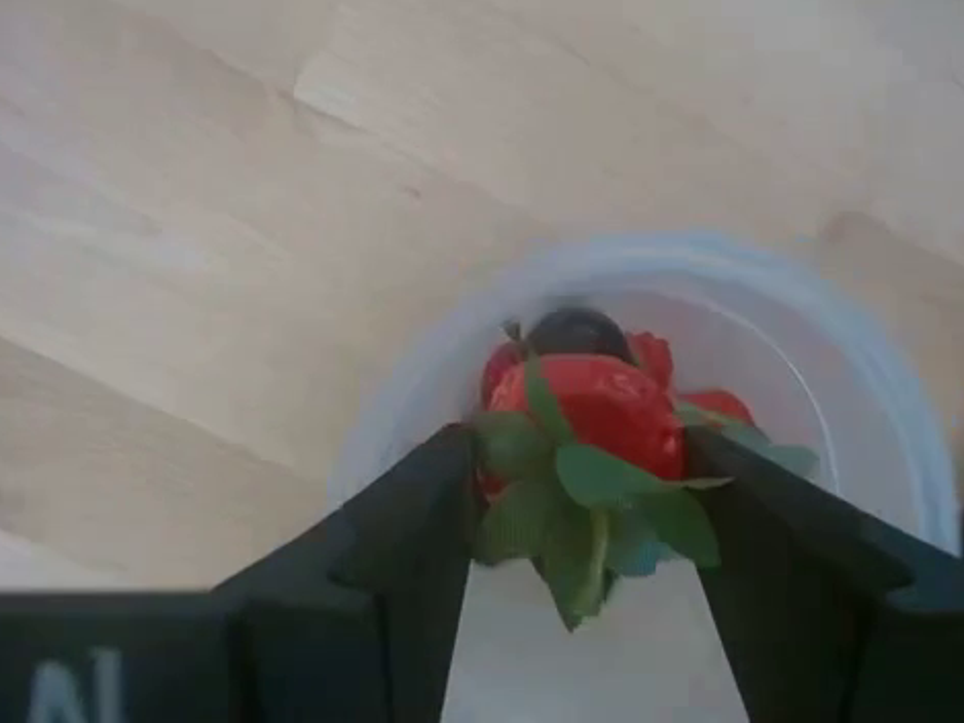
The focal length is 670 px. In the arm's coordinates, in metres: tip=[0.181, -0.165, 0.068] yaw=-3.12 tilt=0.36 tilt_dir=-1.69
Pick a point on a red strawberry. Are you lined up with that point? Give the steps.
Red strawberry: at (590, 413)
Going straight down, the gripper lands at: (587, 464)
Offset right in the picture: about -0.001 m
Offset up in the picture: about 0.009 m
Picture right, in the arm's axes = (cos(yaw), sin(yaw)) = (cos(-3.12), sin(-3.12)) = (-1.000, -0.022)
Picture up, in the arm's axes = (-sin(yaw), cos(yaw)) = (0.022, -1.000)
Move = offset right * picture right + offset up * picture up = -0.001 * (-1.000, -0.022) + 0.009 * (0.022, -1.000) = (0.001, -0.009) m
New position = tip + move = (0.181, -0.165) + (0.001, -0.009) = (0.182, -0.174) m
Length of the move = sqrt(0.001^2 + (-0.009)^2) = 0.009 m
Lined up (within 0.02 m)? 0.009 < 0.02, so yes
